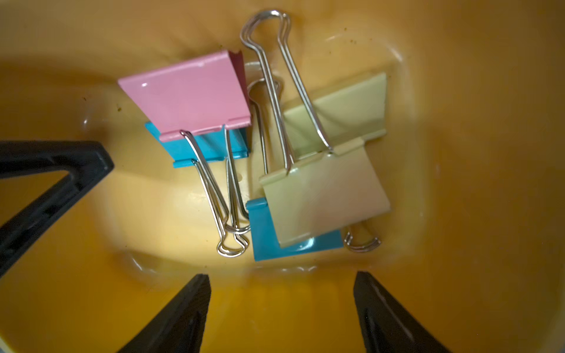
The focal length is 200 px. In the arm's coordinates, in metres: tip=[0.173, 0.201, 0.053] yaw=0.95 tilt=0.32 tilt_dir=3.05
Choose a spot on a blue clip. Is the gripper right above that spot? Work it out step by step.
Blue clip: pixel (210, 141)
Going straight down, the gripper lands at: (286, 260)
Gap right in the image ~ -0.045 m
Gap up in the image ~ 0.063 m
Image right, in the arm's axes = (cos(yaw), sin(yaw)) = (cos(0.95), sin(0.95)) = (0.582, 0.813)
Image up, in the arm's axes = (-sin(yaw), cos(yaw)) = (-0.813, 0.582)
Move = gap right * image right + gap up * image up = -0.045 * (0.582, 0.813) + 0.063 * (-0.813, 0.582) = (-0.077, 0.000) m
Goal = tip + move = (0.173, 0.201) + (-0.077, 0.000) = (0.096, 0.201) m
Length of the move = sqrt((-0.077)**2 + 0.000**2) = 0.077 m
Lined up (within 0.02 m)? 0.077 >= 0.02, so no
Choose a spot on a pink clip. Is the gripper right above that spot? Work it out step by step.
Pink clip: pixel (191, 96)
Going straight down, the gripper lands at: (286, 260)
Gap right in the image ~ -0.044 m
Gap up in the image ~ 0.084 m
Image right, in the arm's axes = (cos(yaw), sin(yaw)) = (cos(0.95), sin(0.95)) = (0.582, 0.813)
Image up, in the arm's axes = (-sin(yaw), cos(yaw)) = (-0.813, 0.582)
Move = gap right * image right + gap up * image up = -0.044 * (0.582, 0.813) + 0.084 * (-0.813, 0.582) = (-0.094, 0.013) m
Goal = tip + move = (0.173, 0.201) + (-0.094, 0.013) = (0.079, 0.214) m
Length of the move = sqrt((-0.094)**2 + 0.013**2) = 0.095 m
Lined up (within 0.02 m)? 0.095 >= 0.02, so no
